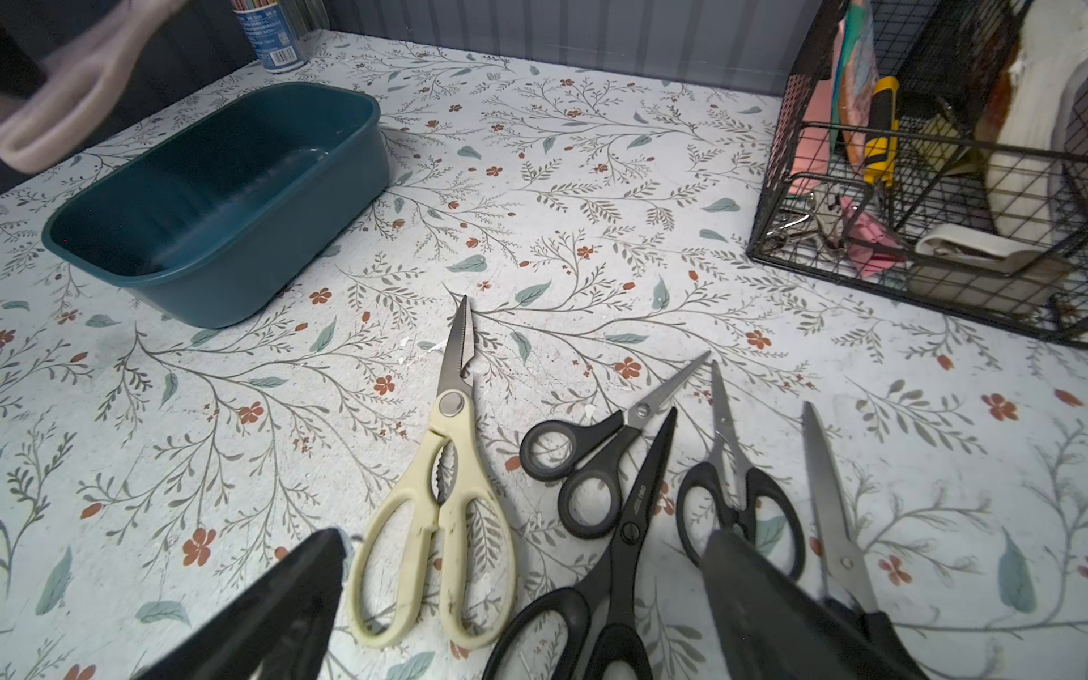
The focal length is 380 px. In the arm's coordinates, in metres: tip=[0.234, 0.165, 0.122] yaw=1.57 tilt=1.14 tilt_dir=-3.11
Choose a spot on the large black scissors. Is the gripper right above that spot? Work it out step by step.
Large black scissors: at (587, 437)
Going straight down, the gripper lands at: (544, 601)
Error right in the image ≈ 0.027 m
Error up in the image ≈ 0.074 m
Image right, in the arm's axes = (cos(yaw), sin(yaw)) = (cos(1.57), sin(1.57)) = (0.001, 1.000)
Image up, in the arm's axes = (-sin(yaw), cos(yaw)) = (-1.000, 0.001)
Move = error right × image right + error up × image up = 0.027 × (0.001, 1.000) + 0.074 × (-1.000, 0.001) = (-0.074, 0.027) m
New position = tip + move = (0.234, 0.165) + (-0.074, 0.027) = (0.160, 0.192) m
Distance to move = √((-0.074)² + 0.027²) = 0.079 m
Lined up (within 0.02 m)? 0.079 ≥ 0.02, so no
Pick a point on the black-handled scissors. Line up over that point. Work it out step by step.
Black-handled scissors: at (610, 579)
Going straight down, the gripper lands at: (544, 601)
Error right in the image ≈ 0.032 m
Error up in the image ≈ 0.009 m
Image right, in the arm's axes = (cos(yaw), sin(yaw)) = (cos(1.57), sin(1.57)) = (0.001, 1.000)
Image up, in the arm's axes = (-sin(yaw), cos(yaw)) = (-1.000, 0.001)
Move = error right × image right + error up × image up = 0.032 × (0.001, 1.000) + 0.009 × (-1.000, 0.001) = (-0.009, 0.032) m
New position = tip + move = (0.234, 0.165) + (-0.009, 0.032) = (0.225, 0.197) m
Distance to move = √((-0.009)² + 0.032²) = 0.033 m
Lined up before the move (within 0.02 m)? 0.033 ≥ 0.02, so no
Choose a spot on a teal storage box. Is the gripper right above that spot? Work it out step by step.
Teal storage box: at (205, 222)
Going straight down, the gripper lands at: (544, 601)
Error right in the image ≈ -0.319 m
Error up in the image ≈ 0.285 m
Image right, in the arm's axes = (cos(yaw), sin(yaw)) = (cos(1.57), sin(1.57)) = (0.001, 1.000)
Image up, in the arm's axes = (-sin(yaw), cos(yaw)) = (-1.000, 0.001)
Move = error right × image right + error up × image up = -0.319 × (0.001, 1.000) + 0.285 × (-1.000, 0.001) = (-0.285, -0.319) m
New position = tip + move = (0.234, 0.165) + (-0.285, -0.319) = (-0.051, -0.154) m
Distance to move = √((-0.285)² + (-0.319)²) = 0.428 m
Lined up (within 0.02 m)? 0.428 ≥ 0.02, so no
